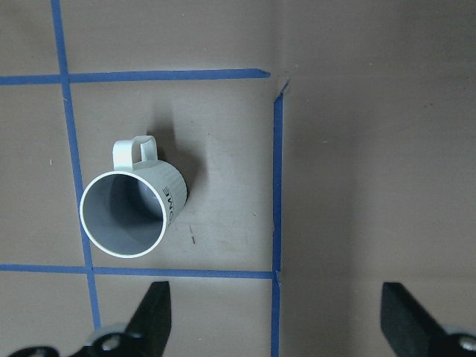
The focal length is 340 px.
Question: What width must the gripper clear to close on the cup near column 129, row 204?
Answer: 7.8 cm

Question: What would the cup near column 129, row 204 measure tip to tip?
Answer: 11.1 cm

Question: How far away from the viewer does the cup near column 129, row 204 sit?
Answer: 39.8 cm

